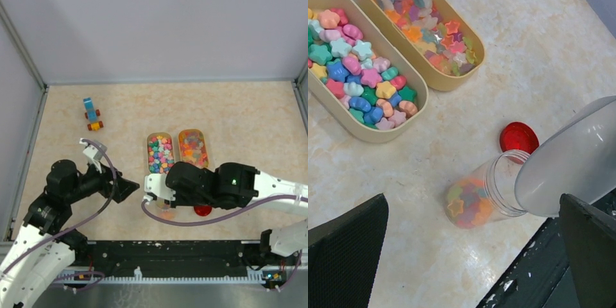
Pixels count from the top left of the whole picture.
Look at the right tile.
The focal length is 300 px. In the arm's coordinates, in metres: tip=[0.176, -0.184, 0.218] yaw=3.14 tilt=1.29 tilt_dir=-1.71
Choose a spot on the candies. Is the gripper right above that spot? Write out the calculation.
Candies: at (350, 65)
Going straight down, the gripper lands at: (393, 246)
Gap right in the image ~ -0.075 m
Gap up in the image ~ 0.189 m
Image right, in the arm's axes = (cos(yaw), sin(yaw)) = (cos(3.14), sin(3.14)) = (-1.000, 0.002)
Image up, in the arm's axes = (-sin(yaw), cos(yaw)) = (-0.002, -1.000)
Move = gap right * image right + gap up * image up = -0.075 * (-1.000, 0.002) + 0.189 * (-0.002, -1.000) = (0.075, -0.189) m
Goal = tip + move = (0.176, -0.184) + (0.075, -0.189) = (0.251, -0.373) m
Distance to move = sqrt(0.075**2 + (-0.189)**2) = 0.203 m
Lined up (within 0.02 m)? 0.203 >= 0.02, so no
